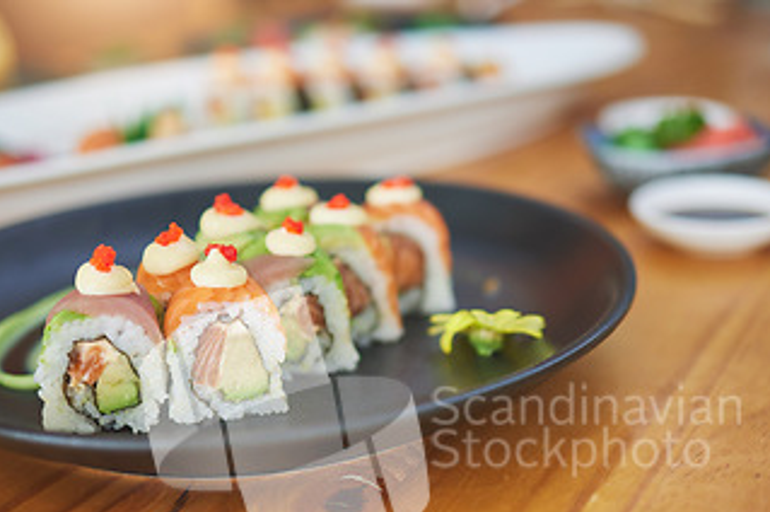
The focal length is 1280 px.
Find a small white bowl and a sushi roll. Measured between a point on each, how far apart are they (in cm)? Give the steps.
Small white bowl: at (715, 213), depth ≈ 58.5 cm
Sushi roll: at (102, 353), depth ≈ 41.3 cm
Difference across the image ≈ 25.0 cm
Depth difference = 58.5 - 41.3 = 17.2 cm
Distance = √(difference across the image² + depth difference²) = √(25.0² + 17.2²) = 30.3 cm
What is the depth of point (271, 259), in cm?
45.0
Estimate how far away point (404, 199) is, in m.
0.506
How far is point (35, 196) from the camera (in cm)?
57.4
